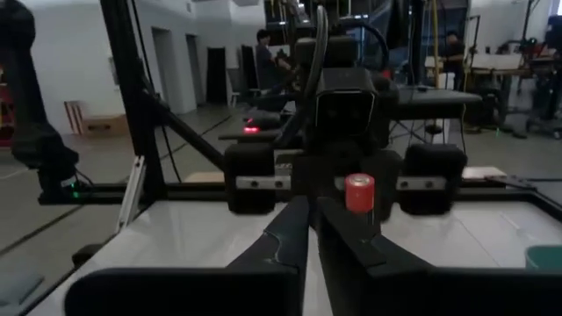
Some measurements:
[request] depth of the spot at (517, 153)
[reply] The spot at (517, 153) sits about 3071 millimetres away.
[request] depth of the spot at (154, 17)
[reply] The spot at (154, 17) sits about 5014 millimetres away.
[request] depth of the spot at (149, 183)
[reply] The spot at (149, 183) sits about 591 millimetres away.
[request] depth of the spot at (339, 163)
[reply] The spot at (339, 163) sits about 225 millimetres away.
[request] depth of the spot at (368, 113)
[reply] The spot at (368, 113) sits about 225 millimetres away.
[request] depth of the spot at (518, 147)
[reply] The spot at (518, 147) sits about 3253 millimetres away.
